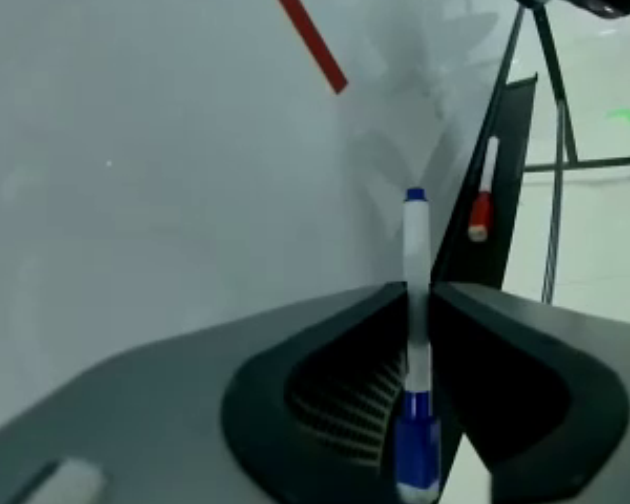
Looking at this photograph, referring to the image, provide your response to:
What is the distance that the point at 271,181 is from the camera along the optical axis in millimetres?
127

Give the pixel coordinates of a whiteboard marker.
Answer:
[414,383]

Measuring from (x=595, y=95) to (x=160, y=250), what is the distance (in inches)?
80.68

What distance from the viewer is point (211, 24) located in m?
0.097

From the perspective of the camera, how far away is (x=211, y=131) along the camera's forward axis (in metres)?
0.108

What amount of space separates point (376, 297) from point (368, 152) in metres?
0.084

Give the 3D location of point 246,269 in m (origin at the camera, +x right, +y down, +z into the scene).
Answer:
(-0.025, 0.007, 0.127)

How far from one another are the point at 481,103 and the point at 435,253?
0.170 m

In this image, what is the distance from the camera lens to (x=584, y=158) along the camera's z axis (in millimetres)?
1042

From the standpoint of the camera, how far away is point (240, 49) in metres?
0.106

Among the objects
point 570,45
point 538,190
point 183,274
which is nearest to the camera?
point 183,274

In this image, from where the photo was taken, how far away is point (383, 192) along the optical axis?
17.2cm

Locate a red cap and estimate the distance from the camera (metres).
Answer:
(481, 204), 0.216 metres

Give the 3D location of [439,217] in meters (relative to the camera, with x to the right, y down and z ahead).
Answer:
(0.087, -0.021, 0.216)

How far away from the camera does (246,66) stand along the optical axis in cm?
11.0

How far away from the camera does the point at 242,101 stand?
0.368 feet

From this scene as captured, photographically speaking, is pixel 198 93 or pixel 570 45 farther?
pixel 570 45

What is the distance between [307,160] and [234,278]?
5.6 cm

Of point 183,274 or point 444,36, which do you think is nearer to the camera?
point 183,274
